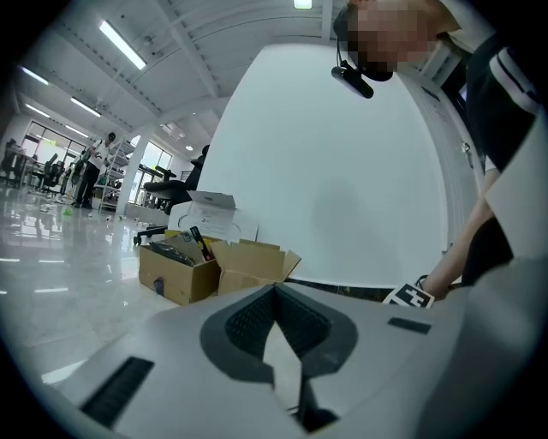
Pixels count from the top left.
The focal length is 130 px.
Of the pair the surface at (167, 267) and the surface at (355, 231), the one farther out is the surface at (355, 231).
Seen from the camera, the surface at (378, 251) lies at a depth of 46 centimetres.
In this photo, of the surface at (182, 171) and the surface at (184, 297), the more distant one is the surface at (182, 171).
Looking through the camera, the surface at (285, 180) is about 56 centimetres away.
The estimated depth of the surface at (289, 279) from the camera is 51 centimetres.
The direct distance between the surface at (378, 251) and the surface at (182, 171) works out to 1056 centimetres.
